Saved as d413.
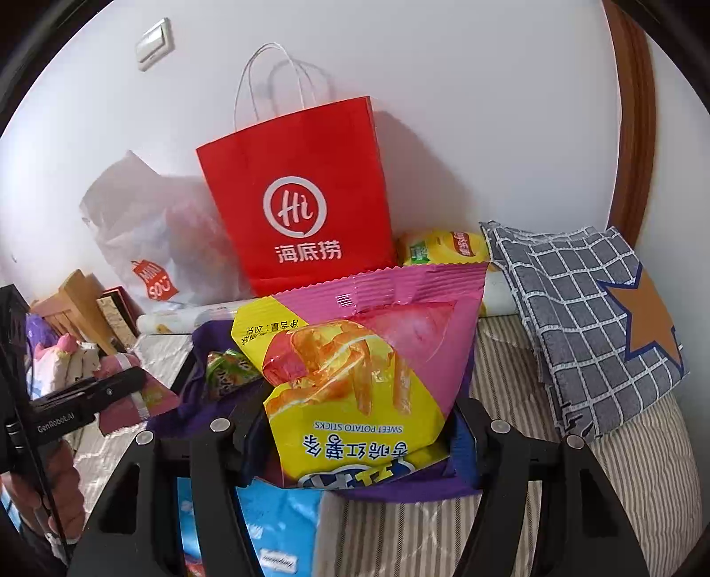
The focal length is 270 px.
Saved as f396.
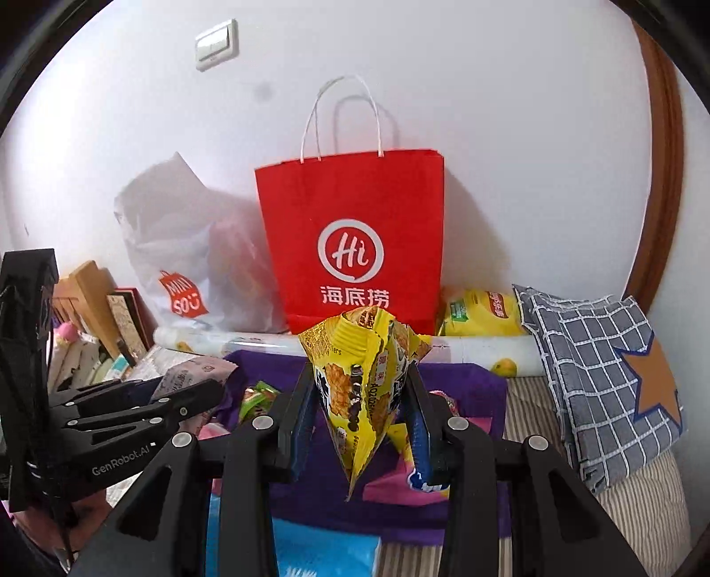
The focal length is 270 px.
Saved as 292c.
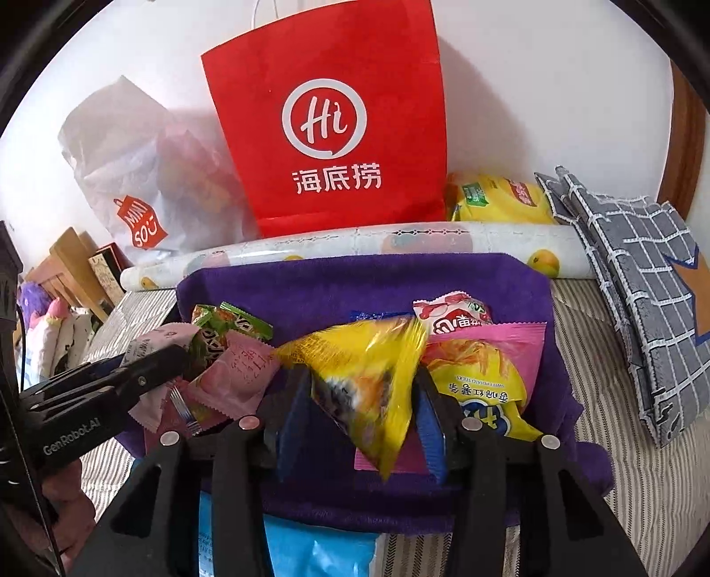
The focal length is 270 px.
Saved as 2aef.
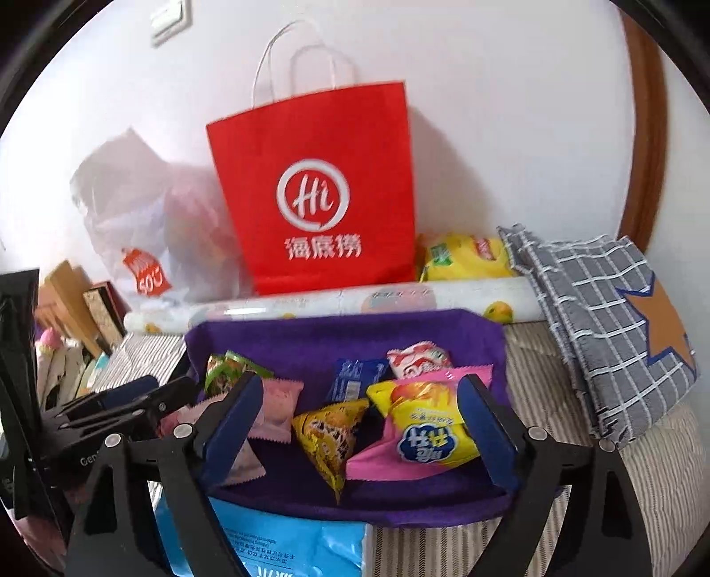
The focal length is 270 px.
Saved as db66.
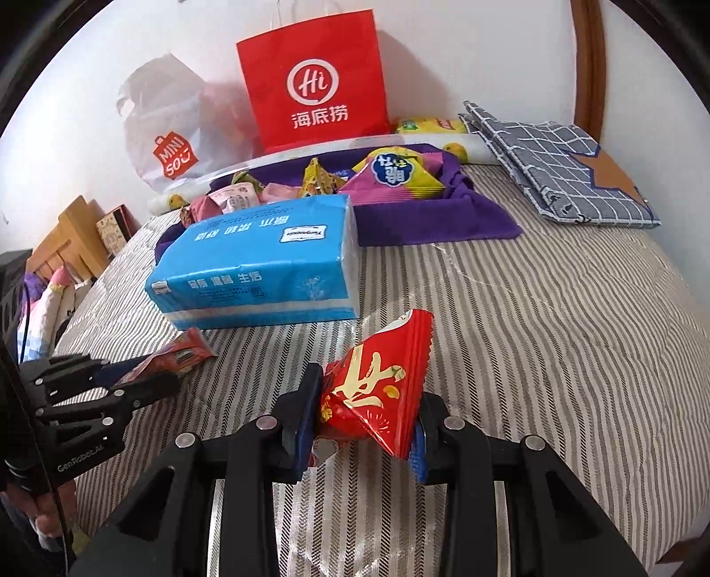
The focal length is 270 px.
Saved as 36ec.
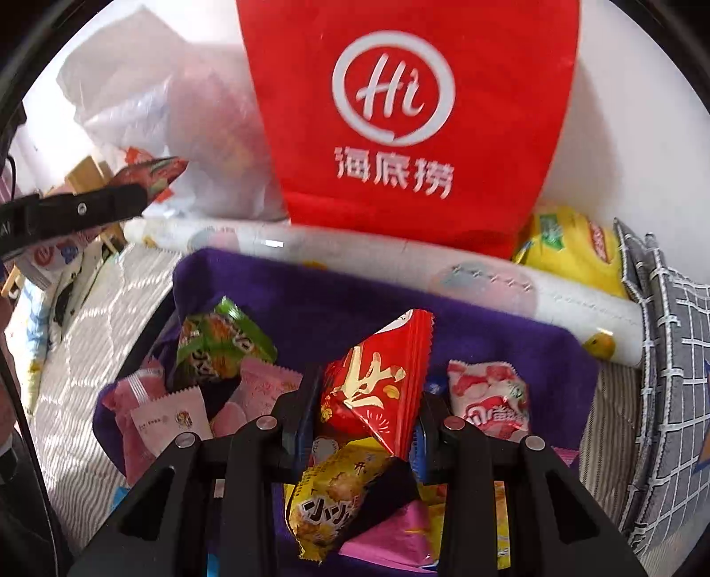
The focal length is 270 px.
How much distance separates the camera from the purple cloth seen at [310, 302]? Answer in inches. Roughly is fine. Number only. 8
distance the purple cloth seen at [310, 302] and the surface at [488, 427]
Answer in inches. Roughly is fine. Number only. 6
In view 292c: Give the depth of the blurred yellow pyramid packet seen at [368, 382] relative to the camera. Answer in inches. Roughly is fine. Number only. 4
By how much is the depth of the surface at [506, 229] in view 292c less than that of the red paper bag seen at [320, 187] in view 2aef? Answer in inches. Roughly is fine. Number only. 2
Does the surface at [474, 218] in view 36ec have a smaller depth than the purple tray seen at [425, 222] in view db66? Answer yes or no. Yes
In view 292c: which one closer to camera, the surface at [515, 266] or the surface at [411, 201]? surface at [515, 266]
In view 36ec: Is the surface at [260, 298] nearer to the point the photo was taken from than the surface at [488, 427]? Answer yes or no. No
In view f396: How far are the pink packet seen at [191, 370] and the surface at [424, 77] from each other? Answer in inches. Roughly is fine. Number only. 17
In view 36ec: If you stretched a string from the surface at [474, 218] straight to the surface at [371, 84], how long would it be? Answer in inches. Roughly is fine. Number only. 5
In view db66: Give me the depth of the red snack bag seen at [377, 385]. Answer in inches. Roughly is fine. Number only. 3
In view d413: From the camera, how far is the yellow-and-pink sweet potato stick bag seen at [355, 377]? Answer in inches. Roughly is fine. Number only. 3
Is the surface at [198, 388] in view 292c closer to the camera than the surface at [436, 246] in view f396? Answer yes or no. Yes
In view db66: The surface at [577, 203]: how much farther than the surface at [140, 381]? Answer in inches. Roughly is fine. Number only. 4
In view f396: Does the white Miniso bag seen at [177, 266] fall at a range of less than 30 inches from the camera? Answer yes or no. Yes
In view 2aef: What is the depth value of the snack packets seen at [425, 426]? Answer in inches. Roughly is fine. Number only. 6
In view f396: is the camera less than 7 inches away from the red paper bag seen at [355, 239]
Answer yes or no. No
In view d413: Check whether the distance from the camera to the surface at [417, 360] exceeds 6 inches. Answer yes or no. No
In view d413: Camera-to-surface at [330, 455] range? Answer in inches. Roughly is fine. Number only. 3
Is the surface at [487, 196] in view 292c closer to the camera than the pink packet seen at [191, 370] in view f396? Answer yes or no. No
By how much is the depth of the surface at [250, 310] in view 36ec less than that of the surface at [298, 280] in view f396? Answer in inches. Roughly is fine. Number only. 6
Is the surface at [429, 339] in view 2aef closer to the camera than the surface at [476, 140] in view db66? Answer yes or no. Yes
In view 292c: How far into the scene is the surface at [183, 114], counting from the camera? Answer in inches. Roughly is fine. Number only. 10
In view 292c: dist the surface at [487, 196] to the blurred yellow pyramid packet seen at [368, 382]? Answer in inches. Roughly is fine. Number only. 11
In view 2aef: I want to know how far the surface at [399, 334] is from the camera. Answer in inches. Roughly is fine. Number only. 12
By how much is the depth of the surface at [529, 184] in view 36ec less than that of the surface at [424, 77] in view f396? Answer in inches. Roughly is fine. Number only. 5
